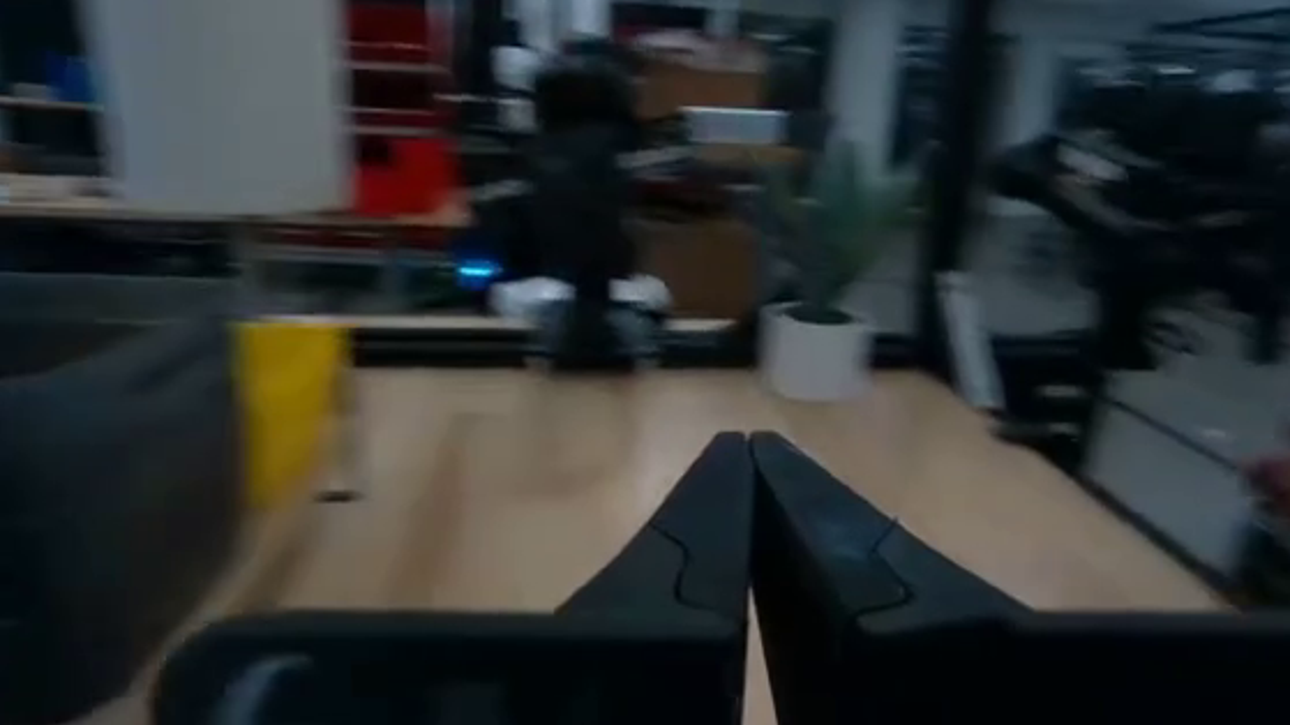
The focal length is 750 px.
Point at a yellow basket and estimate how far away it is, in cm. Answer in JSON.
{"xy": [296, 372], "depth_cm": 40.0}
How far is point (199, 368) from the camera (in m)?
0.314
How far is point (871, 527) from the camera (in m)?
0.076
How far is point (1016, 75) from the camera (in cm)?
393.6
